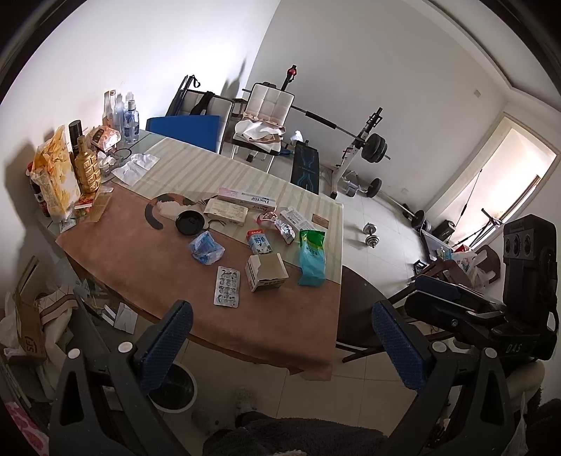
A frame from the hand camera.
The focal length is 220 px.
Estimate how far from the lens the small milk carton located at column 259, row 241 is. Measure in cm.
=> I'd estimate 65.3 cm.
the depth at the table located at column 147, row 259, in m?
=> Somewhere near 0.510 m.
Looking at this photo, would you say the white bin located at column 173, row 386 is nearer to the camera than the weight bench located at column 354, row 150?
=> Yep.
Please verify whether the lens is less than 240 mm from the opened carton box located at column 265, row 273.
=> Nope.
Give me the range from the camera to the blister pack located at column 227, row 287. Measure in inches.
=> Somewhere near 21.8 in.
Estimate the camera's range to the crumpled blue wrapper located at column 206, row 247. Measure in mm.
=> That's 587 mm.
